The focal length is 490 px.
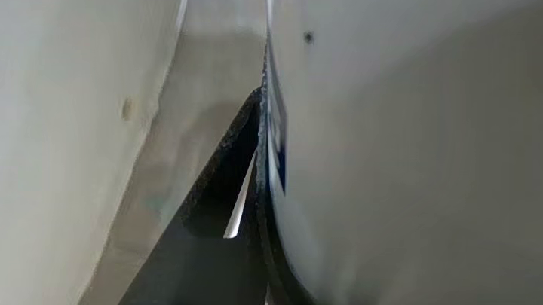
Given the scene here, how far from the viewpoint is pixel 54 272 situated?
34.3 centimetres

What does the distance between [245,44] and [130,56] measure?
0.326ft

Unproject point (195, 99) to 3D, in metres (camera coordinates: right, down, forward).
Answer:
(-0.061, -0.046, 0.415)

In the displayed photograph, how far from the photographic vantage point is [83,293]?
14.75 inches

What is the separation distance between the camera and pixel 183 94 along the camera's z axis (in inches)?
16.34

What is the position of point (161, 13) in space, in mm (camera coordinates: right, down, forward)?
(-86, -111, 393)

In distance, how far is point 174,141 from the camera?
409 millimetres

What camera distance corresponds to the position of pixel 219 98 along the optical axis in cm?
41.4

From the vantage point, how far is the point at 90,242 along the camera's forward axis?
0.368 metres

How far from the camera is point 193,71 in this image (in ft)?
1.376

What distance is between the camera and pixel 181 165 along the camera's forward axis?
1.324 ft

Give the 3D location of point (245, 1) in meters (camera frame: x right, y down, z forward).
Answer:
(-0.022, -0.135, 0.434)

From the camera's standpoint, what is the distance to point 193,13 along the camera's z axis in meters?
0.431
